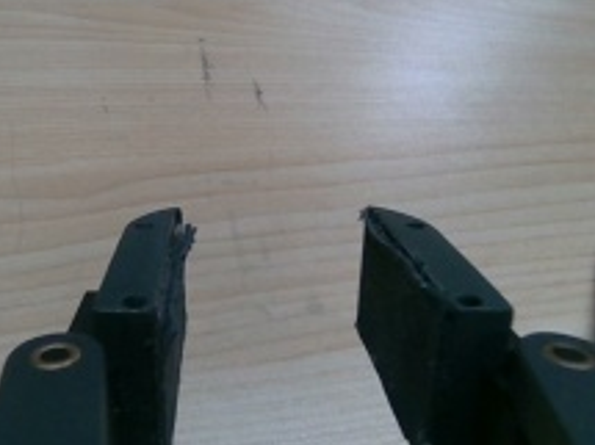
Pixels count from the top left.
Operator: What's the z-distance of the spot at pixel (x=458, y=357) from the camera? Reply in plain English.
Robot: The spot at pixel (x=458, y=357) lies at roughly 7.8 cm from the camera.
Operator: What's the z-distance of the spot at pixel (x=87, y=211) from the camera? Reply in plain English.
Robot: The spot at pixel (x=87, y=211) lies at roughly 20.0 cm from the camera.
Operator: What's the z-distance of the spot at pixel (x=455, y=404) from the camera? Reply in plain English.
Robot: The spot at pixel (x=455, y=404) lies at roughly 8.0 cm from the camera.
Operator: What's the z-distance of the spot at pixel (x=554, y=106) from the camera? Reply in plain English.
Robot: The spot at pixel (x=554, y=106) lies at roughly 28.2 cm from the camera.
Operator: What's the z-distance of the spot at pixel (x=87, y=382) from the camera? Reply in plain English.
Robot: The spot at pixel (x=87, y=382) lies at roughly 6.3 cm from the camera.
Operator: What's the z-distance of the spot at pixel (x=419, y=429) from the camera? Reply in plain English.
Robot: The spot at pixel (x=419, y=429) lies at roughly 8.3 cm from the camera.
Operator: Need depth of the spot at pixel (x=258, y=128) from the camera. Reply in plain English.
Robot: The spot at pixel (x=258, y=128) is at a depth of 24.0 cm.
